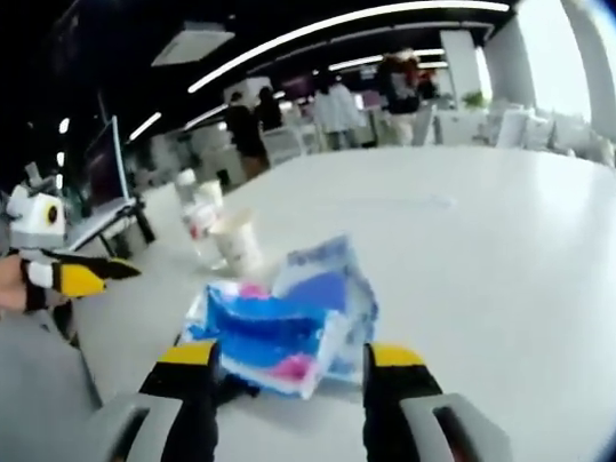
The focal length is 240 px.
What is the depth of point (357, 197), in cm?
53.8
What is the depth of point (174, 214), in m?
2.029
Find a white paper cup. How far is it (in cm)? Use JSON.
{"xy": [234, 238], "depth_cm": 34.5}
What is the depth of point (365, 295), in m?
0.259
